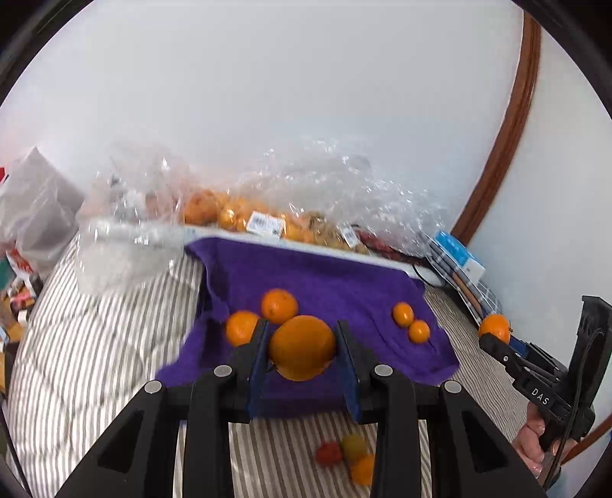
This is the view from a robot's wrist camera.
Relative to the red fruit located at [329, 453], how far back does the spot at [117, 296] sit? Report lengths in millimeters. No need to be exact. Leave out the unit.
62
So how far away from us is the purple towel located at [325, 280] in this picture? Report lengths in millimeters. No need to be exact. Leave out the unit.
350
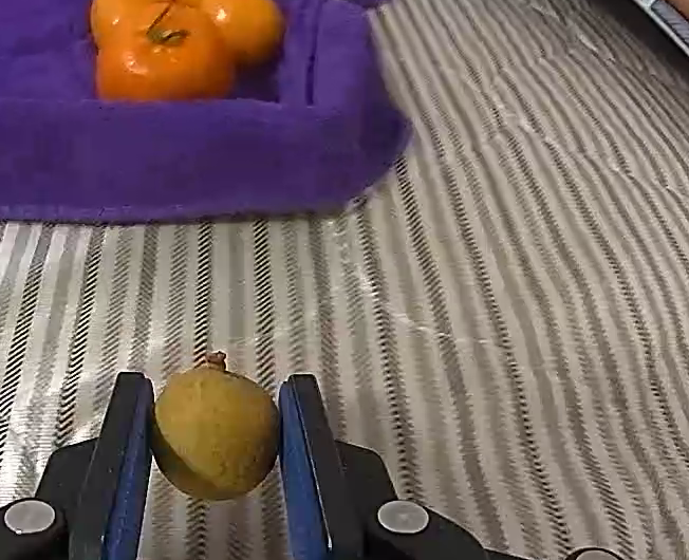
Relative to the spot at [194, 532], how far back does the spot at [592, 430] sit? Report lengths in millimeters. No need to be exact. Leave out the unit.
32
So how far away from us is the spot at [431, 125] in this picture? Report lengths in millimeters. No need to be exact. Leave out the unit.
236
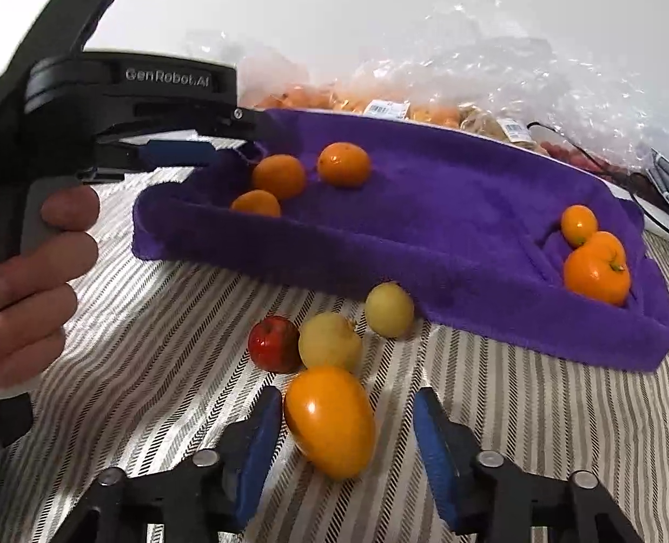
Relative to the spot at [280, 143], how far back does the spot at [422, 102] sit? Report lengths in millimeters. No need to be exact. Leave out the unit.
69
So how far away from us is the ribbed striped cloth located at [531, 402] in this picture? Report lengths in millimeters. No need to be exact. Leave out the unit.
126
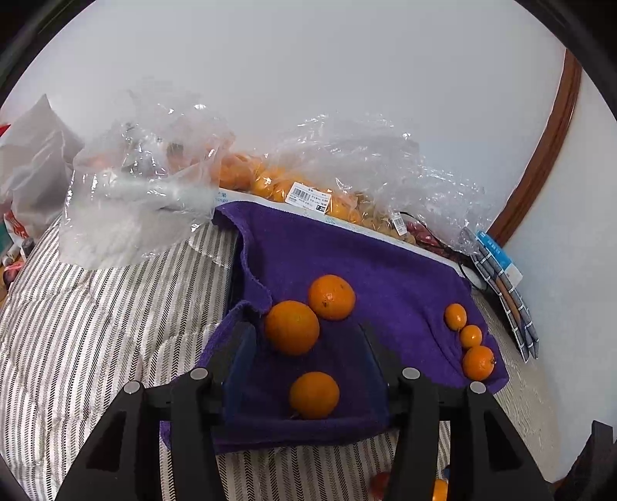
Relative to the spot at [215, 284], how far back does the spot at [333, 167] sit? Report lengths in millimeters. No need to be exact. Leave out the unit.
157
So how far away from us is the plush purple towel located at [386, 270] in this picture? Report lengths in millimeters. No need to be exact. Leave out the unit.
296
